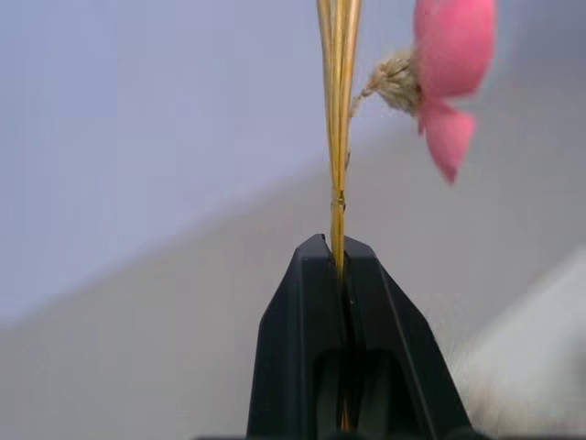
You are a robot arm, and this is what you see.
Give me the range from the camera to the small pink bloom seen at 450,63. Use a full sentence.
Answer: Relative to the camera, the small pink bloom seen at 450,63 sits at a depth of 8.9 cm.
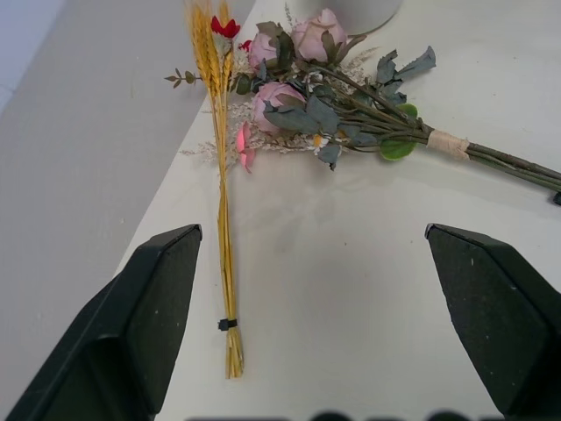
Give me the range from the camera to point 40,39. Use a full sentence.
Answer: Relative to the camera, point 40,39 sits at a depth of 54.0 cm.
